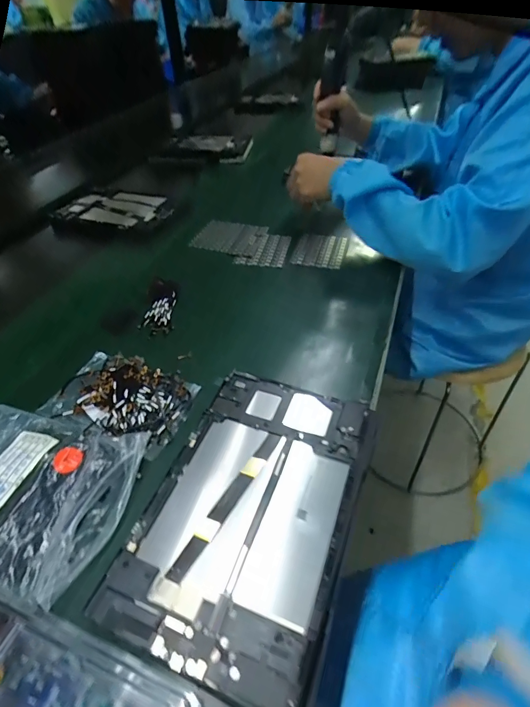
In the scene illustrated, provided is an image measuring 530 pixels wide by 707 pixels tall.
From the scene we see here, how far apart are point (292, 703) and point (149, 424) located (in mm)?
251

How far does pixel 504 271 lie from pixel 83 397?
24.88 inches

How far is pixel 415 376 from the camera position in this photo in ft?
2.581

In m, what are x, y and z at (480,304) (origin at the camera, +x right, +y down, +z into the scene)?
(0.389, -0.088, 0.700)

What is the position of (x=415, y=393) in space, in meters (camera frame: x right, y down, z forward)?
(0.524, 0.139, 1.352)

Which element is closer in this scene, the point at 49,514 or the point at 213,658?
the point at 213,658

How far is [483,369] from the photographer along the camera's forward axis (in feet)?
2.638

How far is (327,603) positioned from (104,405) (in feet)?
0.931

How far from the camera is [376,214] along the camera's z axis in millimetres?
570

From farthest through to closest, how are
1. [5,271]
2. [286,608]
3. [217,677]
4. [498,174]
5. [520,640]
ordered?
1. [5,271]
2. [498,174]
3. [286,608]
4. [217,677]
5. [520,640]

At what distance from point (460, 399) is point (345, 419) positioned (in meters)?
1.097

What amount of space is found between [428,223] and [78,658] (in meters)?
0.579

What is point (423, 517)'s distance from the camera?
105.8 cm

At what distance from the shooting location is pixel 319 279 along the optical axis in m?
0.580

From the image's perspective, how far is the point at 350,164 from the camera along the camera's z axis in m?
0.589

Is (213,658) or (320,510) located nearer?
(213,658)

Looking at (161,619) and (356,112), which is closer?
(161,619)

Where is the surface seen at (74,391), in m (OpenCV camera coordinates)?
(-0.213, 0.042, 0.433)

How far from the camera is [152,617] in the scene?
256 millimetres

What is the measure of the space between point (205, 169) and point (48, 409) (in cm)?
84.0

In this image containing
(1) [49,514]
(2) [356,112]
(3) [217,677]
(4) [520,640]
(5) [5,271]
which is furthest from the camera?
(5) [5,271]

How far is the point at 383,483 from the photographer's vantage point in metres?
1.098

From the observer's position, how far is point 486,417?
4.078 ft
